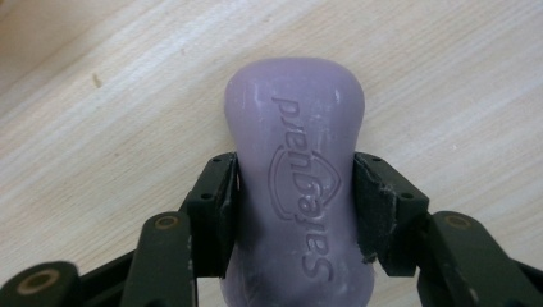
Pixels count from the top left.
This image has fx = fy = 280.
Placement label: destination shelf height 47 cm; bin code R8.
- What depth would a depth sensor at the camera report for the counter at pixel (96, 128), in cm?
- From the viewpoint of this photo, the counter at pixel (96, 128) is 12.2 centimeters away.
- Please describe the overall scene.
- A black two-jawed gripper is closed around a smooth purple bar with embossed lettering and a contoured shape. Beneath it is a pale surface with a wood-grain pattern.
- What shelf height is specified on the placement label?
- The specified shelf height is 47 cm.
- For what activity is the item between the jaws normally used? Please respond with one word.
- Washing
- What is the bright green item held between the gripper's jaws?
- It is purple, not green.
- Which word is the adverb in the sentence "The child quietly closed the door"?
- The adverb in the sentence is "quietly".
